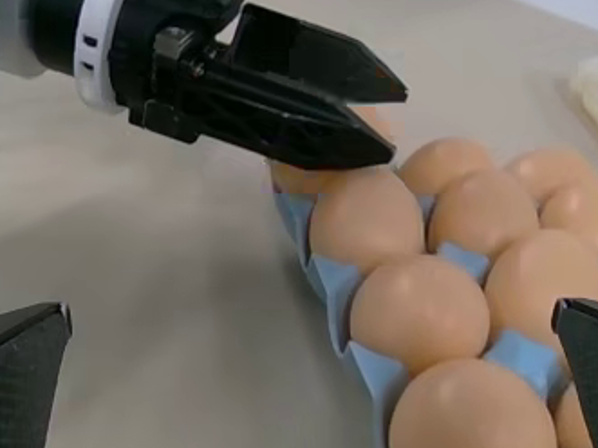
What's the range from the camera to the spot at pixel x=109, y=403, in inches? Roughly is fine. About 9 inches
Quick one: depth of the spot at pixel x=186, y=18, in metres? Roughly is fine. About 0.24 metres
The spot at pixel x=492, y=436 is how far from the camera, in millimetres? About 168 millimetres
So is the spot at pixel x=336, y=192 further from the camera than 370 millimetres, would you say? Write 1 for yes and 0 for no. 0
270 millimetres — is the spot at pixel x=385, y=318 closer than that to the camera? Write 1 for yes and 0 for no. 1
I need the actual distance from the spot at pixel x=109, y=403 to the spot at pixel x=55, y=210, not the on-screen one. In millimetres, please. About 132 millimetres
